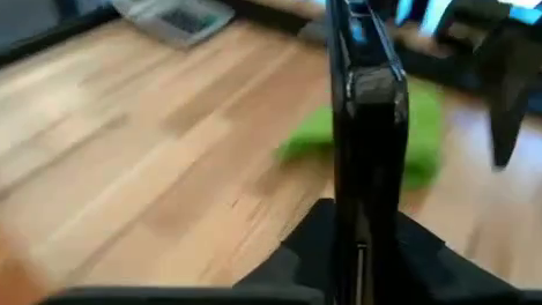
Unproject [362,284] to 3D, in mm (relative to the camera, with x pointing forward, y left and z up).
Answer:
(78, -20, -28)

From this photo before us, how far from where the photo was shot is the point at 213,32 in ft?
2.012

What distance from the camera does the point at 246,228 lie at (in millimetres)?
350

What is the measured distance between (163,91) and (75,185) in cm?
16.7

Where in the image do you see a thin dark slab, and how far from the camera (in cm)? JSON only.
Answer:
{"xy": [363, 118], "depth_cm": 6.2}

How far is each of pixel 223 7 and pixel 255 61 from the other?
6.42 inches

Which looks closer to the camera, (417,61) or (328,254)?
(328,254)

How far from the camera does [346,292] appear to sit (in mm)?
80

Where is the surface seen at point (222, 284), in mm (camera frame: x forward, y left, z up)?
(309, 39, -108)

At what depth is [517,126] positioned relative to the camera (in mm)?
237

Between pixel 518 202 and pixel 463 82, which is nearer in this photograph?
pixel 518 202

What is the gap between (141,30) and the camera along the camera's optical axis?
60.9 centimetres

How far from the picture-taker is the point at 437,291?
5.6 cm

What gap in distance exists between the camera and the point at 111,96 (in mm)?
481

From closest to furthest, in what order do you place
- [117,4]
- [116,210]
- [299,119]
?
[116,210]
[299,119]
[117,4]

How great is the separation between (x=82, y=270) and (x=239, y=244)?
0.126 meters

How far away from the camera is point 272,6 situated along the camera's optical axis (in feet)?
2.153

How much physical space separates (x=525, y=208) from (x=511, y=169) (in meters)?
0.062
